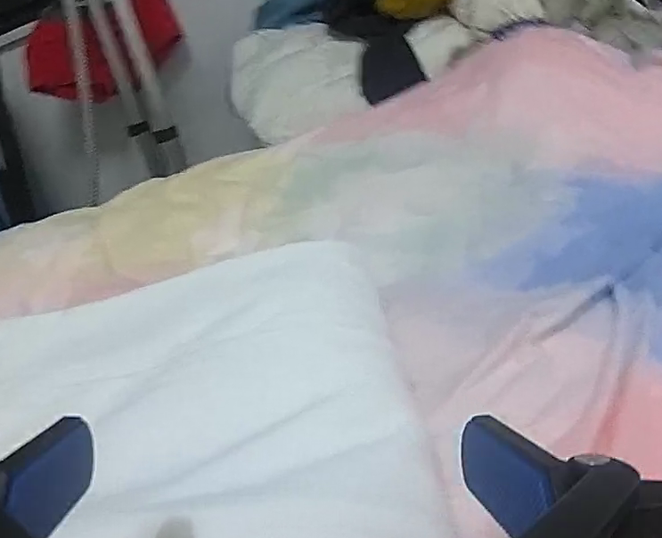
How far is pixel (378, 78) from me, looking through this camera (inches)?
45.8 in

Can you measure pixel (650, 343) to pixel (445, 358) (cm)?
11.3 cm

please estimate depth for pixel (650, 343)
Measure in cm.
32.1 cm

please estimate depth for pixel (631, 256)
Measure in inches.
15.0 in

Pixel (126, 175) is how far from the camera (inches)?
68.3 in

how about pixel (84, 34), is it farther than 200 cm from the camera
no

